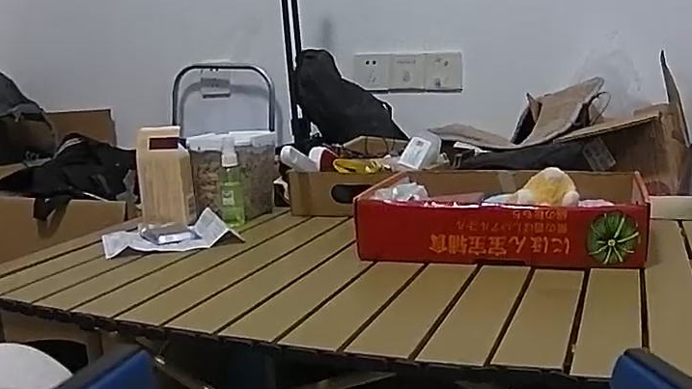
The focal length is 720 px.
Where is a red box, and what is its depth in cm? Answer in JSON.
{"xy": [500, 236], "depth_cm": 76.2}
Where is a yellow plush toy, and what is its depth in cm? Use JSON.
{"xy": [544, 184], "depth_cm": 78.1}
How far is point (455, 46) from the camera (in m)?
1.58
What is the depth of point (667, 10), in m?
1.42
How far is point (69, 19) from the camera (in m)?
1.88
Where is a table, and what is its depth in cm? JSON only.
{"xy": [508, 310], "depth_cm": 63.7}
